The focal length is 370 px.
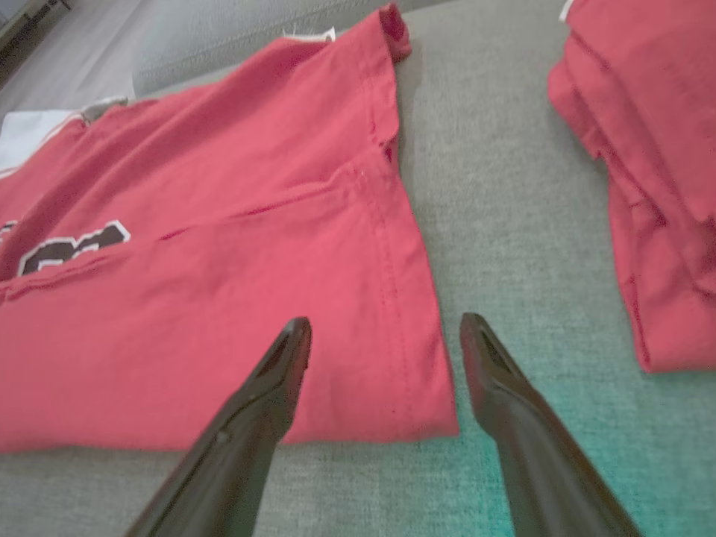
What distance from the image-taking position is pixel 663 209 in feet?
0.328

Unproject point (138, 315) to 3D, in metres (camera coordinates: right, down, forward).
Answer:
(-0.089, 0.019, 0.153)

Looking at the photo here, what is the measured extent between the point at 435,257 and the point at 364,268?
0.027 meters

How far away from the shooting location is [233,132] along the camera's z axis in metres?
0.209

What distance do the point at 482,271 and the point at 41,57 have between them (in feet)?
8.996

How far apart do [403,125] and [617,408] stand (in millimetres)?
144

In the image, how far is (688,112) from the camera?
0.098 metres

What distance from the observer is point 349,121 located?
0.176 meters

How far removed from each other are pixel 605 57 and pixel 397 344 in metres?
0.114

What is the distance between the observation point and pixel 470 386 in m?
0.088

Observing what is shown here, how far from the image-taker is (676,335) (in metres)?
0.092

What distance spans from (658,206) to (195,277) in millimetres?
162

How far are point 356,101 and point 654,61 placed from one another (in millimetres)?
119

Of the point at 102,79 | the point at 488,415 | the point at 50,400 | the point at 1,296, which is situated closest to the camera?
the point at 488,415

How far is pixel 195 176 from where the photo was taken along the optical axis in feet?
0.643

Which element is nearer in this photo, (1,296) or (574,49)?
(574,49)

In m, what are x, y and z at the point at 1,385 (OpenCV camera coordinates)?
(-0.152, 0.050, 0.155)

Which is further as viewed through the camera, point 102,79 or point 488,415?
point 102,79

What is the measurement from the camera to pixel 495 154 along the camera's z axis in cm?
15.2

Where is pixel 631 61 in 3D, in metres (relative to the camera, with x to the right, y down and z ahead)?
(0.082, -0.062, 0.108)

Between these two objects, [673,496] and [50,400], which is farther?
[50,400]

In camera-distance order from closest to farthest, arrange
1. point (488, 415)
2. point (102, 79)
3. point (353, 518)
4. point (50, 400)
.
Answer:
point (488, 415) → point (353, 518) → point (50, 400) → point (102, 79)

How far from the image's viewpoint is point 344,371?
11.5 cm
